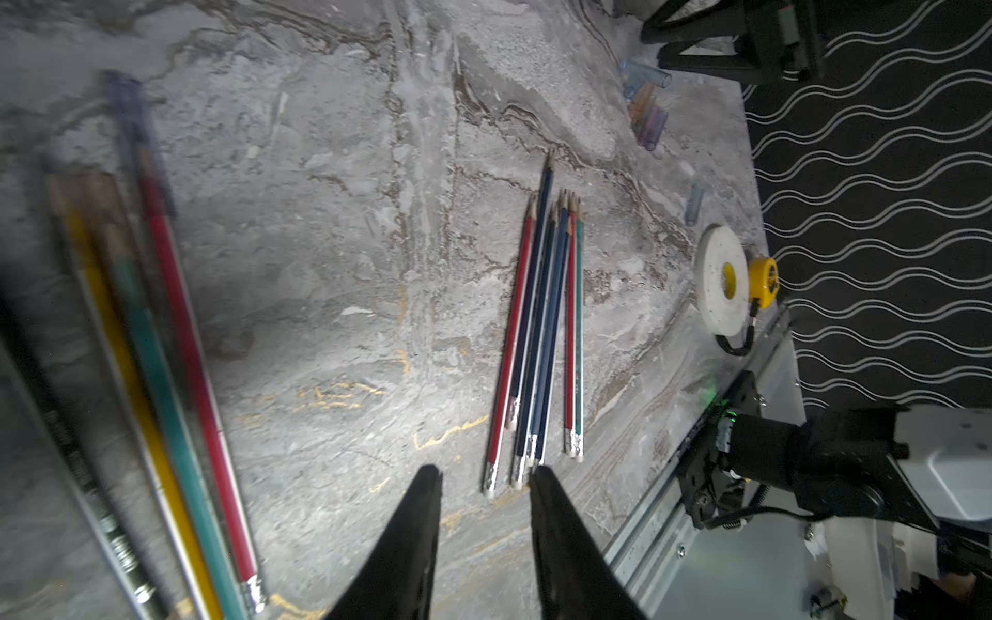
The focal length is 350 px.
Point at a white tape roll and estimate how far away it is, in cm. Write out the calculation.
Position in the image: (721, 263)
Opposite edges: (719, 226), (724, 334)
Size in pixels = √((724 - 719)² + (334 - 226)²) = 108 px
Physical size ≈ 11.8 cm
Depth = focal length · physical size / size in pixels = 350 · 11.8 / 108 = 38.2 cm
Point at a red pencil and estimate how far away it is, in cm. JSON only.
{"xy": [532, 203], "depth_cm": 24.4}
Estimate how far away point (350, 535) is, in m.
0.168
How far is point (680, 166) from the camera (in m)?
0.372
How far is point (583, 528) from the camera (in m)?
0.071
